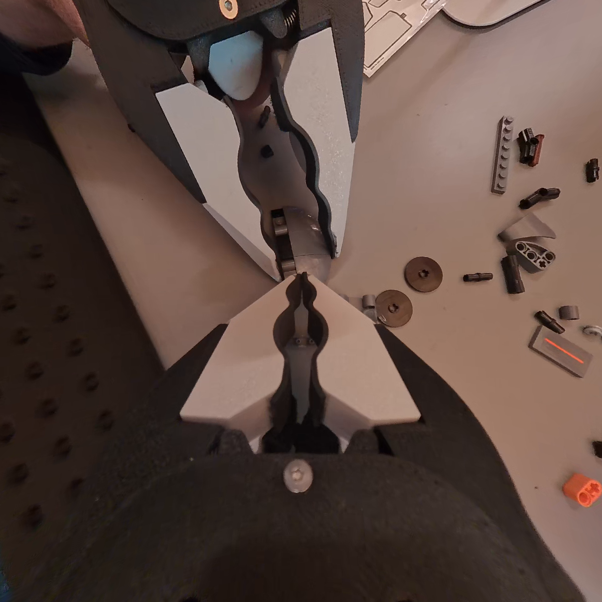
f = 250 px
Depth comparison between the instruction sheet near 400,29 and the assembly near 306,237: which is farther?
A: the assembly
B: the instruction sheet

B: the instruction sheet

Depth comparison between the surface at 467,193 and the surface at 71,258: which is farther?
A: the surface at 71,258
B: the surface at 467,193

B: the surface at 467,193

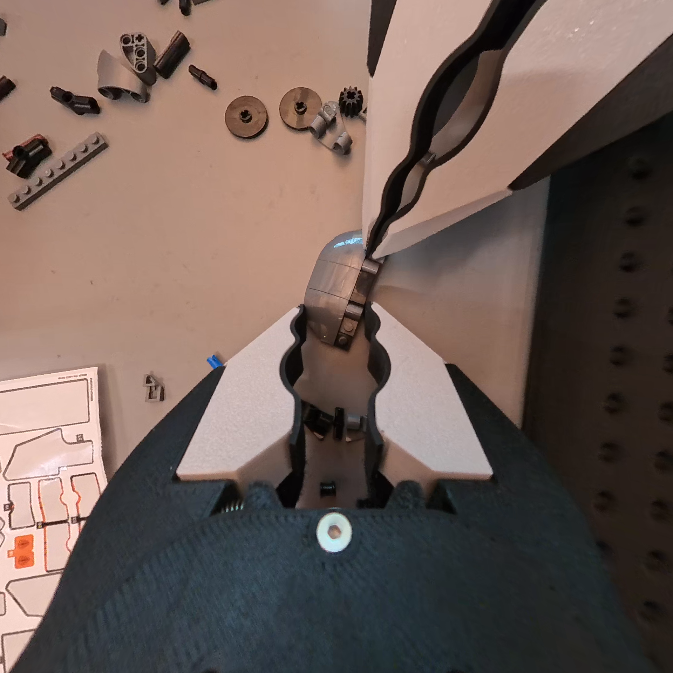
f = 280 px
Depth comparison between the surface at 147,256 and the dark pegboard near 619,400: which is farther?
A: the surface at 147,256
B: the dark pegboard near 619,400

A: the surface at 147,256

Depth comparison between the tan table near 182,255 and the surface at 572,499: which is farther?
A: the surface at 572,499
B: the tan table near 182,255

B: the tan table near 182,255

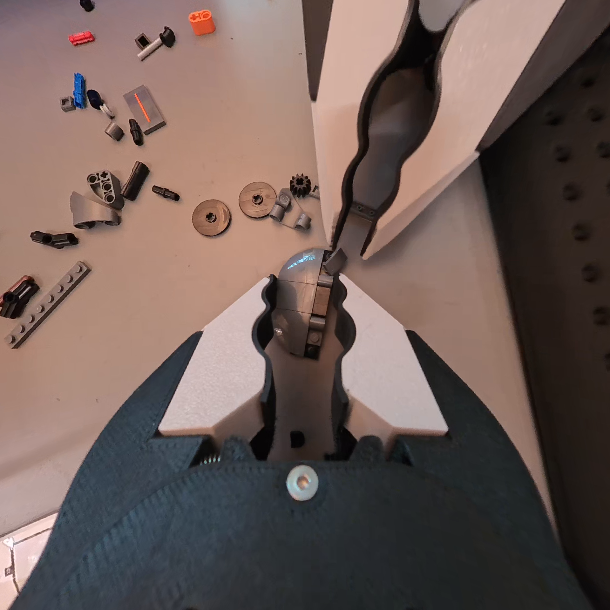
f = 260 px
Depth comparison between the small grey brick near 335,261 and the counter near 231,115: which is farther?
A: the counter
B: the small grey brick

A: the counter

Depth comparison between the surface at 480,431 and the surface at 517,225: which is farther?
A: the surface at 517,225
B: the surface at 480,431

A: the surface at 517,225

